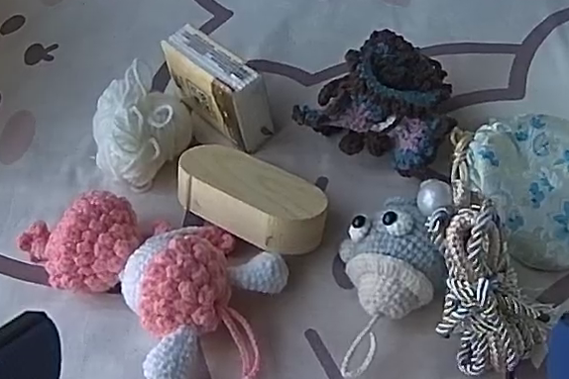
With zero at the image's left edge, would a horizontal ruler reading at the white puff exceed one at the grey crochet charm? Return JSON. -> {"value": "no"}
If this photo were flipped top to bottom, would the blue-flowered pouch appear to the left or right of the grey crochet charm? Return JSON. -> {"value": "right"}
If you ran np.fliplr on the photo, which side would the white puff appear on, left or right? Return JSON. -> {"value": "right"}
